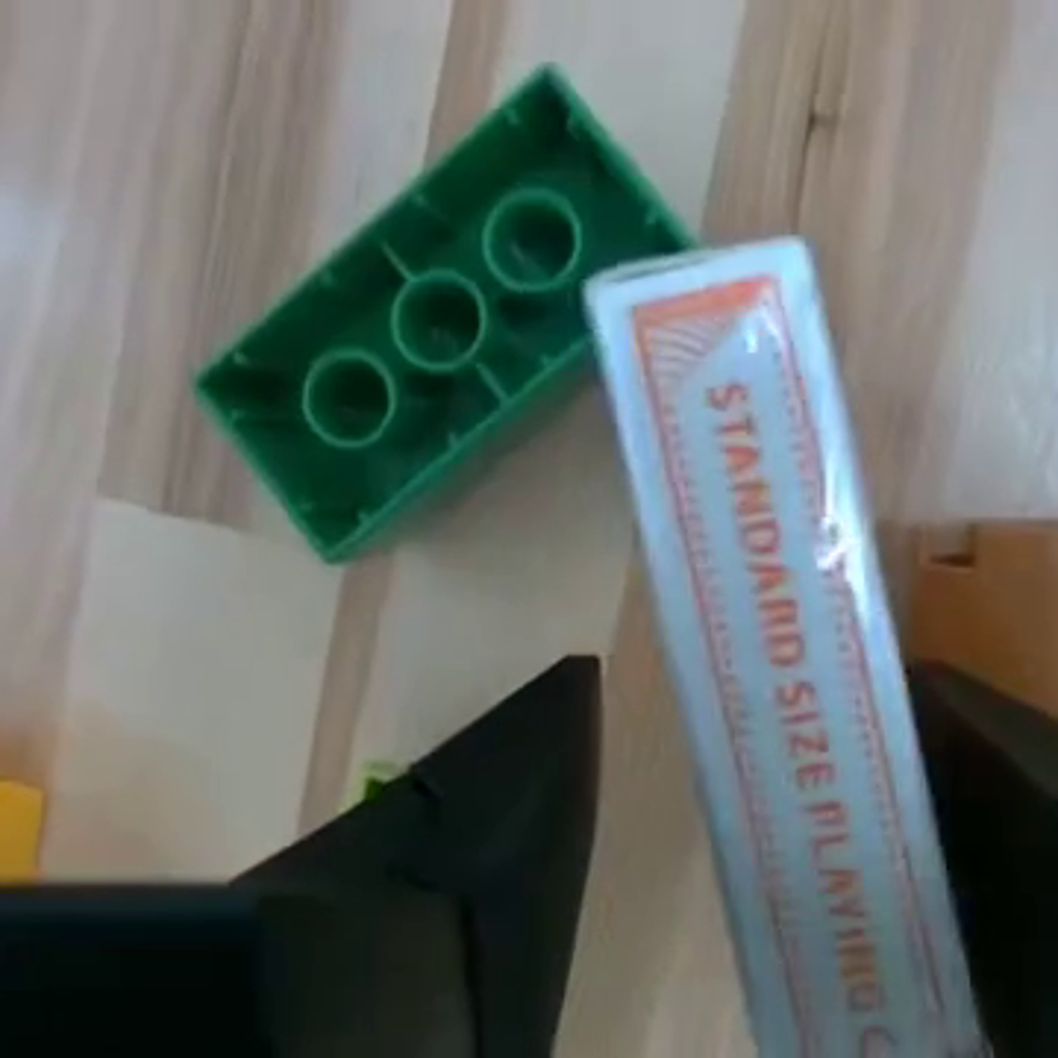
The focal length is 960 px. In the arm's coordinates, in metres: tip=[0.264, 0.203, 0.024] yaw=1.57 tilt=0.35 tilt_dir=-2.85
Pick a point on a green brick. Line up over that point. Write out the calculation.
Green brick: pixel (439, 312)
Going straight down, the gripper lands at: (758, 695)
Offset right in the picture: about -0.043 m
Offset up in the picture: about 0.047 m
Picture right, in the arm's axes = (cos(yaw), sin(yaw)) = (cos(1.57), sin(1.57)) = (0.001, 1.000)
Picture up, in the arm's axes = (-sin(yaw), cos(yaw)) = (-1.000, 0.001)
Move = offset right * picture right + offset up * picture up = -0.043 * (0.001, 1.000) + 0.047 * (-1.000, 0.001) = (-0.047, -0.043) m
New position = tip + move = (0.264, 0.203) + (-0.047, -0.043) = (0.217, 0.160) m
Length of the move = sqrt((-0.047)^2 + (-0.043)^2) = 0.064 m
Lined up to begin with (within 0.02 m)? 0.064 >= 0.02, so no
